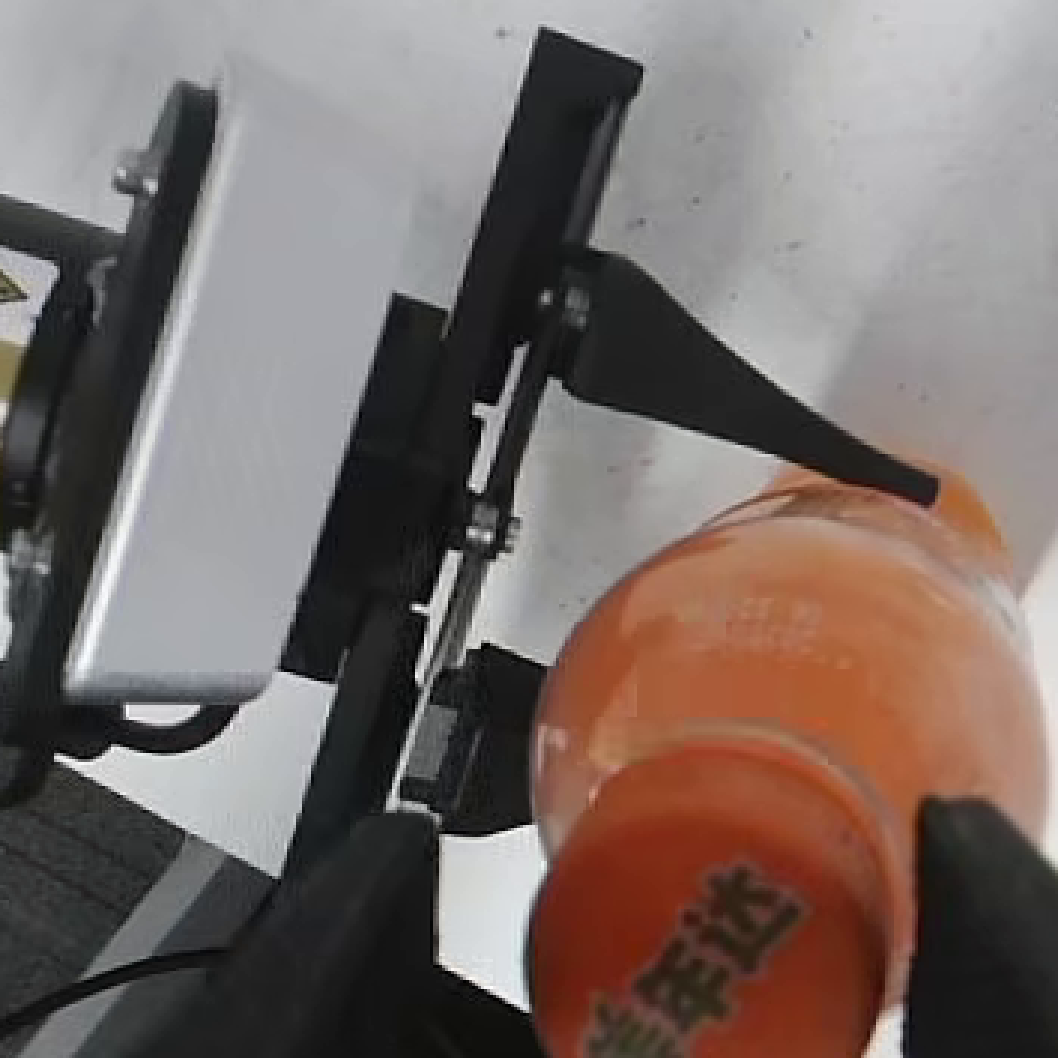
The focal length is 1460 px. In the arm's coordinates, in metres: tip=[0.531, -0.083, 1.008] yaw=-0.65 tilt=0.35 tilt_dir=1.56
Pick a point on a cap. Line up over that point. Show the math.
Cap: at (712, 984)
Spot straight below the gripper: (678, 923)
Error right in the picture ≈ 0.005 m
Error up in the picture ≈ -0.001 m
Picture right, in the arm's axes = (cos(yaw), sin(yaw)) = (cos(-0.65), sin(-0.65)) = (0.796, -0.605)
Picture up, in the arm's axes = (-sin(yaw), cos(yaw)) = (0.605, 0.796)
Move = error right × picture right + error up × picture up = 0.005 × (0.796, -0.605) + (-0.001) × (0.605, 0.796) = (0.003, -0.004) m
Goal = tip + move = (0.531, -0.083) + (0.003, -0.004) = (0.534, -0.087) m
Distance to move = √(0.003² + (-0.004)²) = 0.005 m
Lined up before the move (within 0.02 m)? 0.005 < 0.02, so yes
